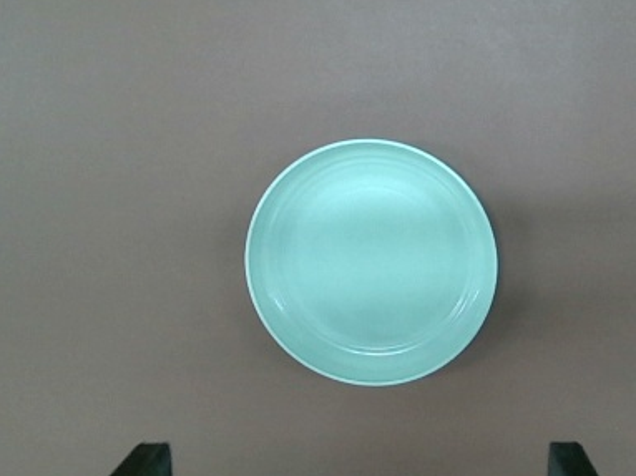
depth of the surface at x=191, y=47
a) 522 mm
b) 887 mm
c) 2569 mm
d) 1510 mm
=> a)
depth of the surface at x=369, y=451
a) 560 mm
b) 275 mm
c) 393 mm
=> a)
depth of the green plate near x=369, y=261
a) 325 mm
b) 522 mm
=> b)
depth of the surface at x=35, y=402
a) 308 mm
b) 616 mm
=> b)
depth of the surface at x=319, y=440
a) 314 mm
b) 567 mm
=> b)
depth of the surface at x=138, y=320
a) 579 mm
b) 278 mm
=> a)
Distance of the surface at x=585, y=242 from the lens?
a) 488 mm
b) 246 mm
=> a)
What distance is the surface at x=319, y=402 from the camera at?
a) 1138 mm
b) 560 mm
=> b)
